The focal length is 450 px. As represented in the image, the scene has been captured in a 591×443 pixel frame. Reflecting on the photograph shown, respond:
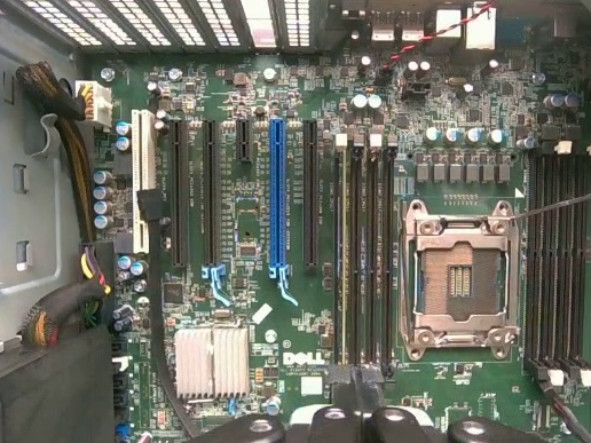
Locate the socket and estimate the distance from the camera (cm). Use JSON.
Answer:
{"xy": [459, 278], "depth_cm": 28.3}

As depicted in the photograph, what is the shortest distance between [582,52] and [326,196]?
0.190 m

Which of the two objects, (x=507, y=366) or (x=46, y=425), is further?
(x=507, y=366)

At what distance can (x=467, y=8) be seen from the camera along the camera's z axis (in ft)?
0.831

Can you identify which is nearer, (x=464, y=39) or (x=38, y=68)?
(x=38, y=68)

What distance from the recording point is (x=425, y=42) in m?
0.268

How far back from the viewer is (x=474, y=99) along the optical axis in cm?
28.1

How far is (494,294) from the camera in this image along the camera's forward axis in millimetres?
282

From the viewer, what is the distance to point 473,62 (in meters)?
0.274

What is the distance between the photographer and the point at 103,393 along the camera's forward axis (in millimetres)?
258

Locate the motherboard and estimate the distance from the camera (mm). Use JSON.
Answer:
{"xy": [301, 100], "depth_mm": 285}

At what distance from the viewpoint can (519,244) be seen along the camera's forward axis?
282mm

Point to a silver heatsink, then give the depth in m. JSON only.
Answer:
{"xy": [212, 360], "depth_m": 0.285}

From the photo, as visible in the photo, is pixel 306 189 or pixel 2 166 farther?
pixel 306 189

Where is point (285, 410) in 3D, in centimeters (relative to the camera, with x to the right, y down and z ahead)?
(-0.6, 12.3, 29.1)

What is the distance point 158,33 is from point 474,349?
0.271 meters

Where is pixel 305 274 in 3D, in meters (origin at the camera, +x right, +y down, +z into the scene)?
(0.007, 0.034, 0.288)

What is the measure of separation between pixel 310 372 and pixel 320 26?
0.208 metres

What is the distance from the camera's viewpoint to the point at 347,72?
283 millimetres

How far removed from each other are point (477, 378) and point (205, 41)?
10.64 inches
